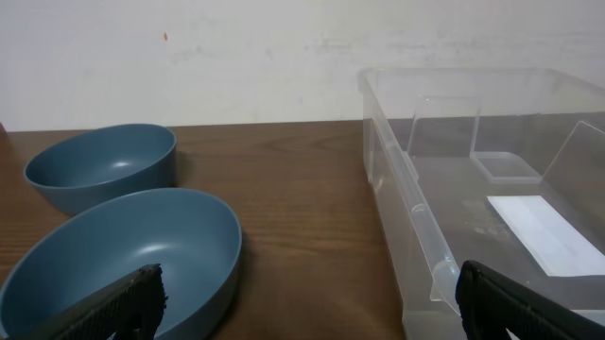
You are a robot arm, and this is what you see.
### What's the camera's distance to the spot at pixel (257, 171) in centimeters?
46.4

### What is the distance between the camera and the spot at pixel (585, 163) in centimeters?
34.9

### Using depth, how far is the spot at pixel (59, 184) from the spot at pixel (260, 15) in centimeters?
39.0

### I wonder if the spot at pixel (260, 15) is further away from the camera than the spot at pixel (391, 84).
Yep

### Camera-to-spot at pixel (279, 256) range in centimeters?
32.1

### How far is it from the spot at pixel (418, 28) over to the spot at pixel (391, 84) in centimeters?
17.7

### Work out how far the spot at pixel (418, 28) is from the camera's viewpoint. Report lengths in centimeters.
53.3

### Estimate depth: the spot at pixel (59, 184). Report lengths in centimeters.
39.4

